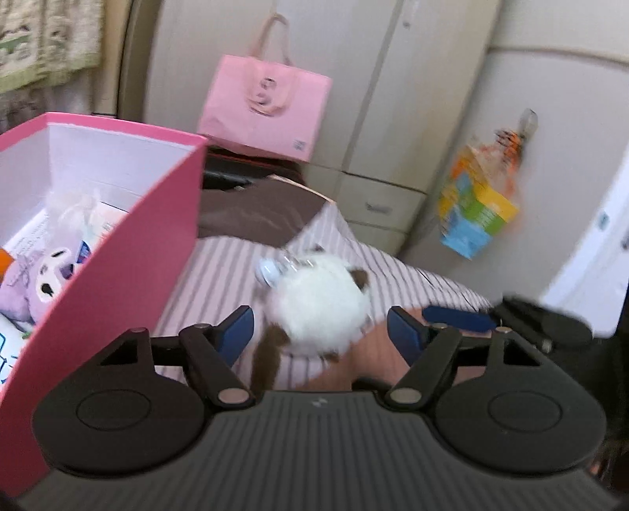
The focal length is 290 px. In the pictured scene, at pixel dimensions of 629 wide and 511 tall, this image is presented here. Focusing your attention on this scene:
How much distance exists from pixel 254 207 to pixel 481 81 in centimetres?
93.9

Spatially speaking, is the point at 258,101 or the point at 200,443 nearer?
the point at 200,443

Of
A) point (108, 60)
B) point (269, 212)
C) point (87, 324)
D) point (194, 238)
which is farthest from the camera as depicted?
point (108, 60)

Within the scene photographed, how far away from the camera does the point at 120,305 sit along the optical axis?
12.3 cm

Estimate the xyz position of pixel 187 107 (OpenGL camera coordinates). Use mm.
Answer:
(-402, 418, -776)

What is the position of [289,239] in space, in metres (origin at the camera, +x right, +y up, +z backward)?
(-0.038, 0.004, -0.390)

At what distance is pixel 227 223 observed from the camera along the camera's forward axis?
0.354 metres

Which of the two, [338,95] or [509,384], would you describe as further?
[338,95]

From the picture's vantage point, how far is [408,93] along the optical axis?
0.821 meters

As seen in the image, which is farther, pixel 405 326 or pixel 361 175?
pixel 361 175

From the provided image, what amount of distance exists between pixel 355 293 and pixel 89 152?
0.274 metres

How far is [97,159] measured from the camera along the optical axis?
213 mm

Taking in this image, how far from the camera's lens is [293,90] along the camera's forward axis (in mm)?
707

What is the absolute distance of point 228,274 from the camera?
256mm

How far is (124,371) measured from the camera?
58 millimetres

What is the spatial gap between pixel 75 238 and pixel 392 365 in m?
0.278

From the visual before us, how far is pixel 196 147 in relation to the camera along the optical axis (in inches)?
7.64

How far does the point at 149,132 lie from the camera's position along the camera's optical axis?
8.07 inches

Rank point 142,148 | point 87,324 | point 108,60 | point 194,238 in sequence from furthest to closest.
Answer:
point 108,60, point 194,238, point 142,148, point 87,324

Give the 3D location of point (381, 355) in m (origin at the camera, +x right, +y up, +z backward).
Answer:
(0.054, -0.096, -0.233)

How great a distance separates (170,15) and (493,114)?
1.033 m

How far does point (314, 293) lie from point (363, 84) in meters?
0.811

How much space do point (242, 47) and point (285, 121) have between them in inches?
11.01
